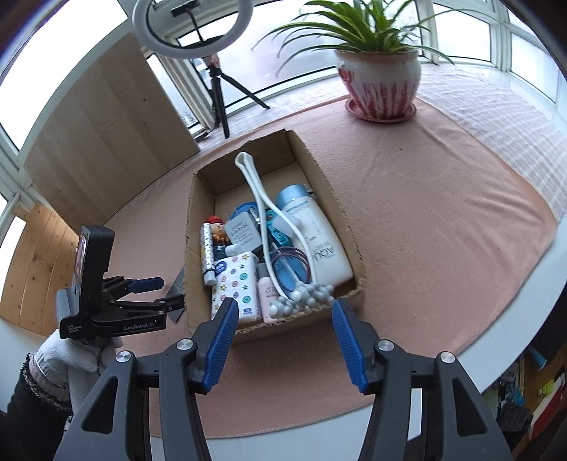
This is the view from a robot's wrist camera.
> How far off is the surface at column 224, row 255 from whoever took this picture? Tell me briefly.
Looking through the camera, the surface at column 224, row 255 is about 248 millimeters away.
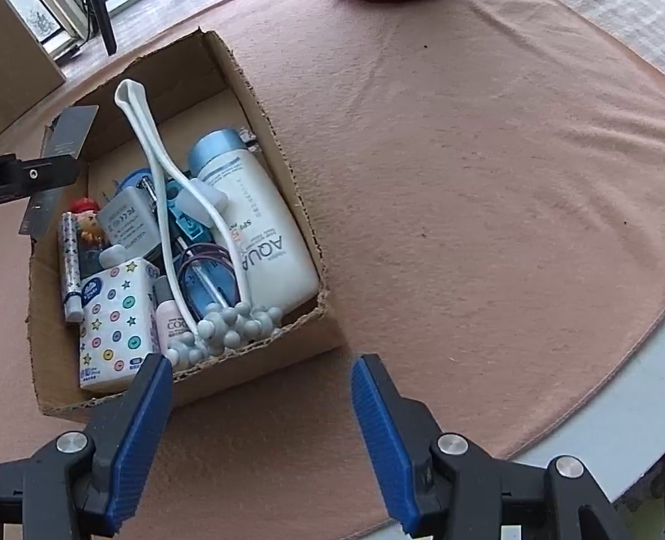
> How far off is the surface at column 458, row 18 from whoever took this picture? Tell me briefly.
Looking through the camera, the surface at column 458, row 18 is about 315 millimeters away.
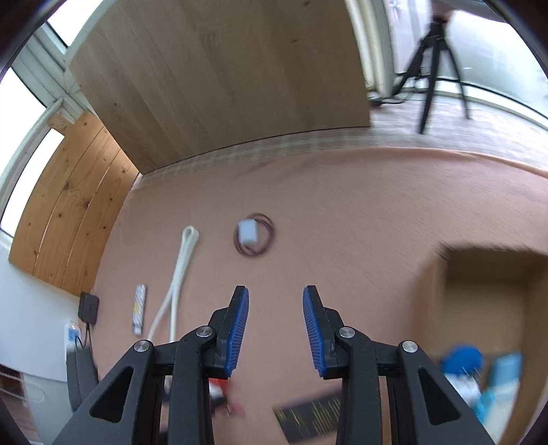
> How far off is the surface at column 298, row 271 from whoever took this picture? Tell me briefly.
Looking through the camera, the surface at column 298, row 271 is about 221 millimeters away.
